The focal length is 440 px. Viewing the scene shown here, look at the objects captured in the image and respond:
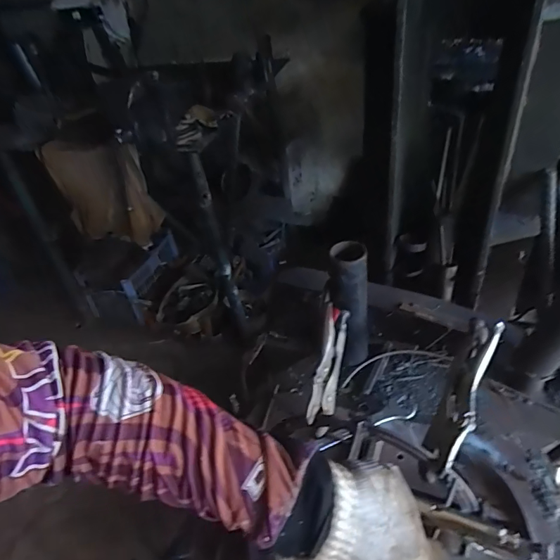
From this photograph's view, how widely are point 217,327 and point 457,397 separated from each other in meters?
1.410

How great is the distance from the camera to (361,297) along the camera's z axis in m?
0.607

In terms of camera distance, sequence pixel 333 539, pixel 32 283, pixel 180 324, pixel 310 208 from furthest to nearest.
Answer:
pixel 310 208
pixel 32 283
pixel 180 324
pixel 333 539

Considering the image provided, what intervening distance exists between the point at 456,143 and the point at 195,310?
4.184 feet

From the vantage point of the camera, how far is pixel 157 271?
2090 mm

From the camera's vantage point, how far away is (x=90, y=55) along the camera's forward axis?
1.750m

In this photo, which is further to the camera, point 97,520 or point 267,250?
point 267,250

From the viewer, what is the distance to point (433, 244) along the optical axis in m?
0.745

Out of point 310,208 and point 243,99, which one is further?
point 310,208

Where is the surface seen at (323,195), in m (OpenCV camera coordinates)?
(0.222, -0.432, 2.240)

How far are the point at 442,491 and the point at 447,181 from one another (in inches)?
19.27

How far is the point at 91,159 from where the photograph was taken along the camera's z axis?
4.255 feet

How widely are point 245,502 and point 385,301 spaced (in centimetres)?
46.0

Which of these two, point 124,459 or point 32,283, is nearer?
point 124,459

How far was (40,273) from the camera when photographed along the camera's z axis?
1988 millimetres

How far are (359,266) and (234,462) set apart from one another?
33.7 cm

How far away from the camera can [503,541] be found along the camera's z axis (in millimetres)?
351

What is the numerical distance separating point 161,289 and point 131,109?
111.9 cm

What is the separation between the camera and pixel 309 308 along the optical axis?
0.800 meters

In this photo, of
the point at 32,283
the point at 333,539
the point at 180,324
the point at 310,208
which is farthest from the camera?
the point at 310,208

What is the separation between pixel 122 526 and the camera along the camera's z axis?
1328mm

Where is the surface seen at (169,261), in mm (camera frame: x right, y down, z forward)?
(-532, -90, 2094)

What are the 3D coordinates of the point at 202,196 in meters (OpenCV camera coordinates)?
(-0.240, -0.257, 1.344)
